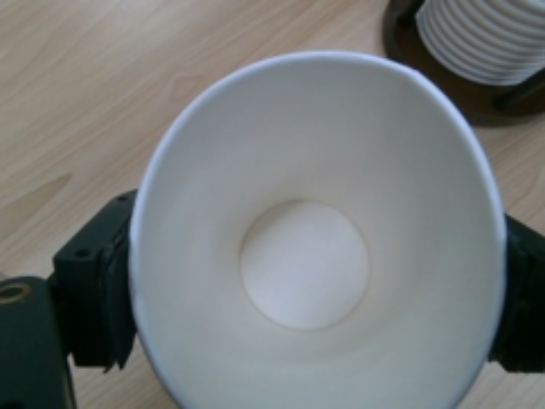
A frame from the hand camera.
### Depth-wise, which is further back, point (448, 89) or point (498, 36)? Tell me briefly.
That's point (448, 89).

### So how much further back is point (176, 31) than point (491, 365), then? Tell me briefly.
Depth difference is 3.3 cm.

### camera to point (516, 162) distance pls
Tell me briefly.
Estimated at 19.6 cm.

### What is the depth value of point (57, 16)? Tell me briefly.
Roughly 19.8 cm.

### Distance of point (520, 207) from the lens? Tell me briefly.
Maybe 18.9 cm.

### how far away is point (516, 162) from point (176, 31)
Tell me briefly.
19.4 cm

